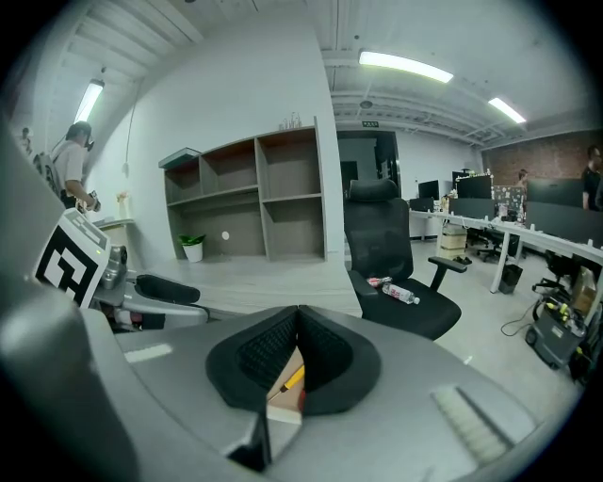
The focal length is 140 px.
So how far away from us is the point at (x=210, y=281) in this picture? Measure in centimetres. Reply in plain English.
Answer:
In this image, the depth of the point at (x=210, y=281) is roughly 46.4 centimetres.
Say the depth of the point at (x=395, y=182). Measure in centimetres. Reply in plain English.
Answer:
The range from the camera to the point at (x=395, y=182) is 266.0 centimetres.
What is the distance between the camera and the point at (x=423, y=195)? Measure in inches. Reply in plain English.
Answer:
The point at (x=423, y=195) is at a depth of 84.0 inches.
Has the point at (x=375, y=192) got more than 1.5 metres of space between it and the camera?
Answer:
No
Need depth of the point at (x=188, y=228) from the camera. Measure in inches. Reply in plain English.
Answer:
The camera is separated from the point at (x=188, y=228) by 31.3 inches.
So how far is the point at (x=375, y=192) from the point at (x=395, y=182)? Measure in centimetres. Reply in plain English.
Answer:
The straight-line distance between the point at (x=375, y=192) and the point at (x=395, y=182) is 254.3 centimetres.
